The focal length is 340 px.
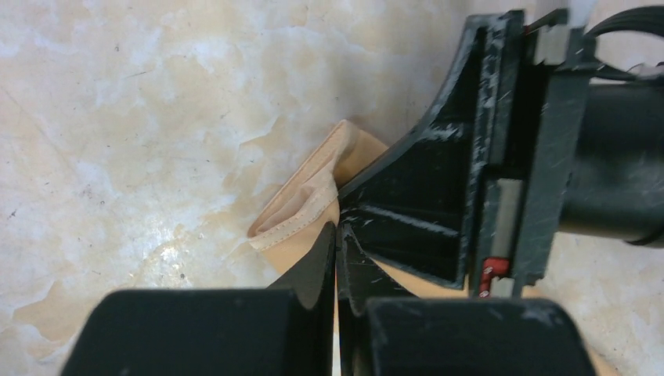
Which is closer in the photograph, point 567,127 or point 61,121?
point 567,127

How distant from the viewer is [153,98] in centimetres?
17.6

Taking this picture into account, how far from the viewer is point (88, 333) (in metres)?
0.03

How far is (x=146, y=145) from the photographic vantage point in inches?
7.00

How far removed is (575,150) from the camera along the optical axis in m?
0.11

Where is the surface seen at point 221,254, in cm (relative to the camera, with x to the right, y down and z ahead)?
(-6.4, 3.7, 18.6)

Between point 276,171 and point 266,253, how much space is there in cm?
4.4

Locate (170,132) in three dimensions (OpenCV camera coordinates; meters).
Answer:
(-0.089, -0.029, 0.179)

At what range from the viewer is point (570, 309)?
0.686 feet

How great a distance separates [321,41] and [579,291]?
21.6cm

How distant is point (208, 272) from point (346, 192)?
0.305ft

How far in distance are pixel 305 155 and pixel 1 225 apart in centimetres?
16.2

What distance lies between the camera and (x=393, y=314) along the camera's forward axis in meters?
0.03

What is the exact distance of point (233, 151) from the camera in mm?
182

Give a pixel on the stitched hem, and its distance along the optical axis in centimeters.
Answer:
(301,215), 16.3 centimeters

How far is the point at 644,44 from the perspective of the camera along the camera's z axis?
199mm

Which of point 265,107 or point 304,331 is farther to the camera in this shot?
point 265,107

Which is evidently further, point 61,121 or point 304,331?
point 61,121
